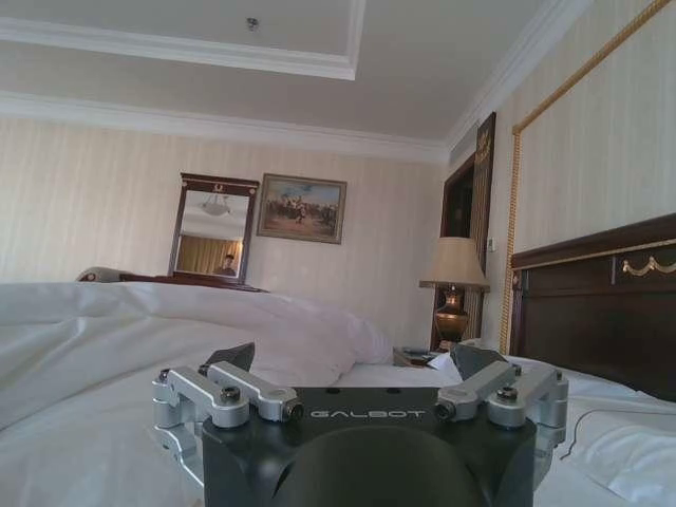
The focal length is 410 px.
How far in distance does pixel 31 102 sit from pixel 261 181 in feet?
7.755

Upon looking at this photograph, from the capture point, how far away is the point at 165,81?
3.400 meters

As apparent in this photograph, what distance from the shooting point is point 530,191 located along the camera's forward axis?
2190 mm

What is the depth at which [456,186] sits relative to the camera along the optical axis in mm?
3632

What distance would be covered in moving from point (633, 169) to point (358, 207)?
2642mm

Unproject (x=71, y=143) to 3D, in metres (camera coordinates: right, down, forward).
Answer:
(-2.521, -1.088, 3.951)

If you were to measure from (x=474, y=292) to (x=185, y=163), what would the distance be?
2.878 meters

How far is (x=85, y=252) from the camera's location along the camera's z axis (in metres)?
3.842

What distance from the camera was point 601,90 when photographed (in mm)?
1680

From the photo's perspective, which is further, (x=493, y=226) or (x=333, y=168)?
(x=333, y=168)

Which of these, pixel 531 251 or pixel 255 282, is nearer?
pixel 531 251

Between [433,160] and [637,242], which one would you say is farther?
[433,160]

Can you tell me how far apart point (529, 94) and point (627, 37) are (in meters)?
0.793

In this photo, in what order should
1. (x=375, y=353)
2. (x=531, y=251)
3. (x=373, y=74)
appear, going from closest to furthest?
(x=375, y=353) → (x=531, y=251) → (x=373, y=74)

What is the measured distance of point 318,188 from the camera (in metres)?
3.954

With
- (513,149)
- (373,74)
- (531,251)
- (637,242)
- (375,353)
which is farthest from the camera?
(373,74)

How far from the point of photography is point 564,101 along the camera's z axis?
1.954 m

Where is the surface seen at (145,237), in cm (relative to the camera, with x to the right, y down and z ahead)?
(-176.5, -17.7, 387.4)

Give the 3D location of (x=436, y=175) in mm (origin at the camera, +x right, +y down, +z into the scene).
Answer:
(1000, -775, 3994)

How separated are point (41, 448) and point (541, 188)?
7.243ft

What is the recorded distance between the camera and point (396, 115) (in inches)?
140.59

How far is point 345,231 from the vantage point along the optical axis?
154.39 inches

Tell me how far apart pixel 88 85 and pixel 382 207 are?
9.304 feet
